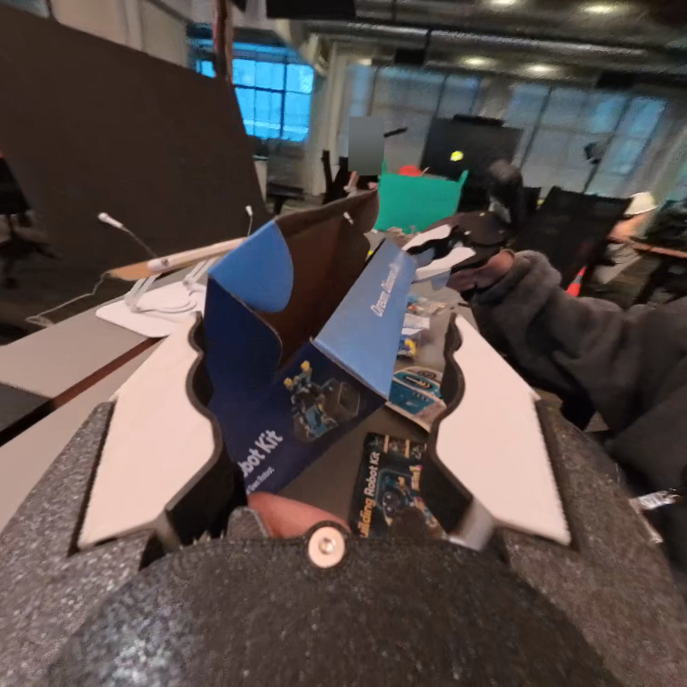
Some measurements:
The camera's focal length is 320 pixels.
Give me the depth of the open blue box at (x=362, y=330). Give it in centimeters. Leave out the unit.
22.1
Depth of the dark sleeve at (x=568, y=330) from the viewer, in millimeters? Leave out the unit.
514
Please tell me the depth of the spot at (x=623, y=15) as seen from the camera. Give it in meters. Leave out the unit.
3.878
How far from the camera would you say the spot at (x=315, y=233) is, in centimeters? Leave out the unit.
35.7
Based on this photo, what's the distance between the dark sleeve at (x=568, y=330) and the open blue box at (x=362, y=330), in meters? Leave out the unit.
0.447
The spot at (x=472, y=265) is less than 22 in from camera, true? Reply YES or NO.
YES
